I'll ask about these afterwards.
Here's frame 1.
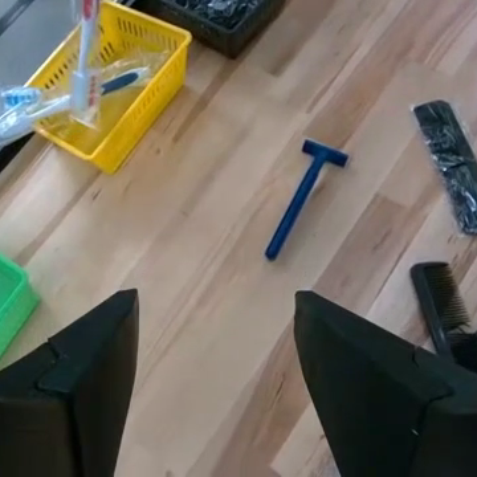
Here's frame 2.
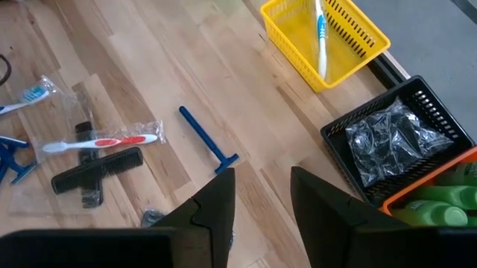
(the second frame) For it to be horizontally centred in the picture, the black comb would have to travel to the right.
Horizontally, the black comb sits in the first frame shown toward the right.
